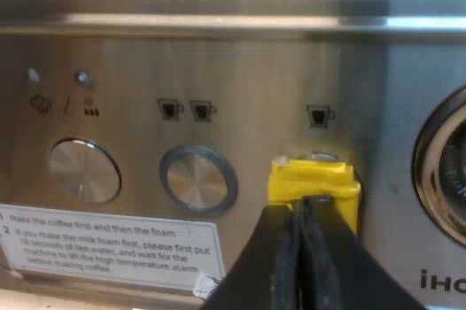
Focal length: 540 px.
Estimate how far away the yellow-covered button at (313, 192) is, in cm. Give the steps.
True span ≈ 2.1 cm
Endpoints: (268, 188), (359, 198)
Span in pixels = √((359 - 268)² + (198 - 188)²) = 92 px
Distance from the camera = focal length · true span / span in pixels = 540 · 2.1 / 92 = 12.3 cm
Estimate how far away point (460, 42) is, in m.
0.104
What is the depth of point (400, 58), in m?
0.108
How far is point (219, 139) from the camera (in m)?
0.125
